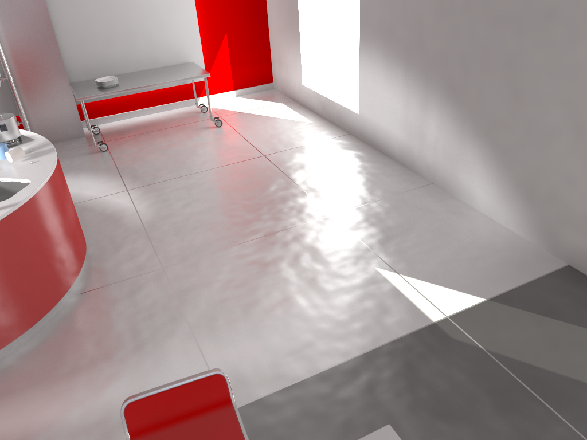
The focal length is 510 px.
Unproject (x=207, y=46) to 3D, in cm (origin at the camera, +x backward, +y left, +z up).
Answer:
(-700, 119, 239)

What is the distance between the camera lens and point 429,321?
128 inches

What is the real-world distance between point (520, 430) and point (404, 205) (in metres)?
2.30

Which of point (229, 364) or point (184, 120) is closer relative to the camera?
point (229, 364)

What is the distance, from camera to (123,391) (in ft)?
9.60

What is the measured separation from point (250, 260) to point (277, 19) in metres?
4.26

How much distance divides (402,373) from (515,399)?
0.60 metres

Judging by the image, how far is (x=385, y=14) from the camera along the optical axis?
4766mm

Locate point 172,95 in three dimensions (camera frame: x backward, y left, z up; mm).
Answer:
(-7092, 1692, 1740)

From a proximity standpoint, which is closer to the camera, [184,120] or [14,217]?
[14,217]

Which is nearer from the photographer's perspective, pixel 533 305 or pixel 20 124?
pixel 533 305

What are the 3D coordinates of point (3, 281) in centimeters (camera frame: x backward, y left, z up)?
(-305, 174, -37)

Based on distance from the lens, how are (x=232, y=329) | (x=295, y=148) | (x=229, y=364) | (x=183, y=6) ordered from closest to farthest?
(x=229, y=364), (x=232, y=329), (x=295, y=148), (x=183, y=6)

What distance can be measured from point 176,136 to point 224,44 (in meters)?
1.71

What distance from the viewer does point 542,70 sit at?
134 inches

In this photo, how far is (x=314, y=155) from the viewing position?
5.54m

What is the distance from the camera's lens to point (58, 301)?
351 cm

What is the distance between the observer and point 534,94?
3523mm

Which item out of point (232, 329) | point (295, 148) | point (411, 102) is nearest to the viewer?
point (232, 329)

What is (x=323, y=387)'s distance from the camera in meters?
2.86

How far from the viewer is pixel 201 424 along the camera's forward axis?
1.83 meters

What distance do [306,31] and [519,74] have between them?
3501mm

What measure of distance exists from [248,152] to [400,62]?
1.93 metres
